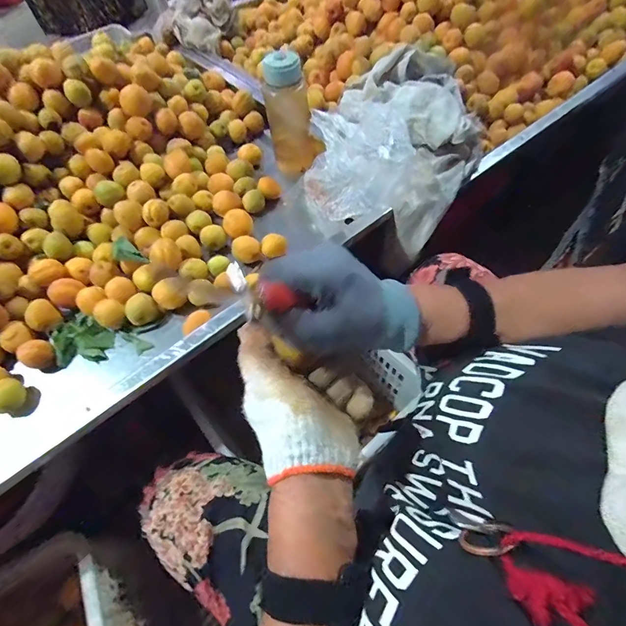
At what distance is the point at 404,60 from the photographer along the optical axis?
66.4 centimetres

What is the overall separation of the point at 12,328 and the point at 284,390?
0.523m

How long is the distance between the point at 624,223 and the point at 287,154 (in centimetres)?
63.8

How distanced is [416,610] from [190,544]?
318 mm

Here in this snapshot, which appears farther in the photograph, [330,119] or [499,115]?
[499,115]

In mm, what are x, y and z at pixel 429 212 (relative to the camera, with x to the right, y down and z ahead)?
(197, -171, 600)

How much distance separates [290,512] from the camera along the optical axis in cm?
21.6

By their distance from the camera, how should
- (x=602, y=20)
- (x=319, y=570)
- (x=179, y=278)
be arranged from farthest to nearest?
(x=602, y=20) > (x=179, y=278) > (x=319, y=570)

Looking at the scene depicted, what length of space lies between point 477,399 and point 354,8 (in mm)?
1031

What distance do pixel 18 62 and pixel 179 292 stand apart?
1.893ft

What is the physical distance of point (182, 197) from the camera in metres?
0.648

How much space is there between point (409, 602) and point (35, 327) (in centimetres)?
62.2

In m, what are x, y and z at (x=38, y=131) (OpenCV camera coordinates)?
(-0.515, -0.339, 0.664)

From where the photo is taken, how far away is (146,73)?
70.4 centimetres

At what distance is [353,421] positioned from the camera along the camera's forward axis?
0.270 metres

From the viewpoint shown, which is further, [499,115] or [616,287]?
[499,115]

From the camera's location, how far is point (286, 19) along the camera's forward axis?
102.8cm

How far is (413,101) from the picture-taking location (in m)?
0.596

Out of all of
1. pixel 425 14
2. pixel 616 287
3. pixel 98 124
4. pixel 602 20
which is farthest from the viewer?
pixel 602 20

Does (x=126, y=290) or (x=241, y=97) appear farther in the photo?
(x=241, y=97)

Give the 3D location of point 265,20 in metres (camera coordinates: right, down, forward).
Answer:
(-0.145, -0.891, 1.082)

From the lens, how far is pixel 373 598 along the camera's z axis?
0.190 m

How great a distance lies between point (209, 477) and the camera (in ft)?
1.500
